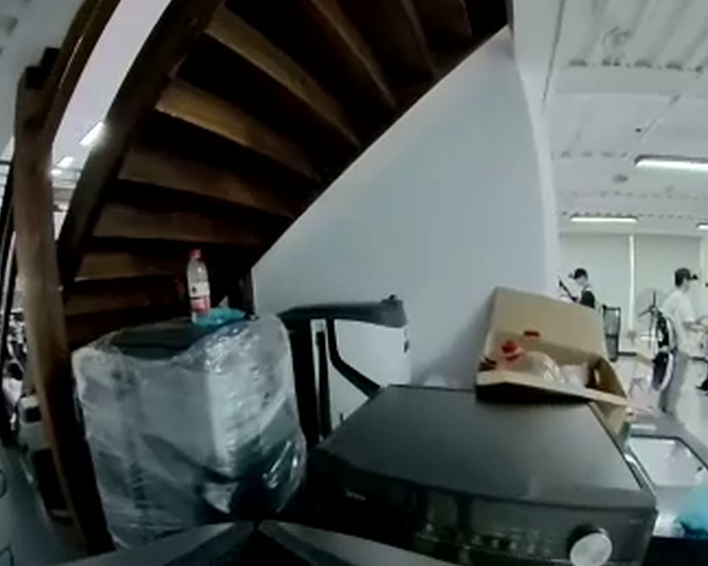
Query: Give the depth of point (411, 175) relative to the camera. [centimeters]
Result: ~180 cm
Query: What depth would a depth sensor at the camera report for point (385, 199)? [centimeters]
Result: ~184 cm
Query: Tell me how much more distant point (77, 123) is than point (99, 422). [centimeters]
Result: ~35 cm
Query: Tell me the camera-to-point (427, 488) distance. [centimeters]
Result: ~45 cm
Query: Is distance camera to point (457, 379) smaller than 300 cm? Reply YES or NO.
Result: YES
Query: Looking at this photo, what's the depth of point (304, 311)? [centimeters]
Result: ~147 cm
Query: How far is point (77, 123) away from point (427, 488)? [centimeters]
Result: ~173 cm
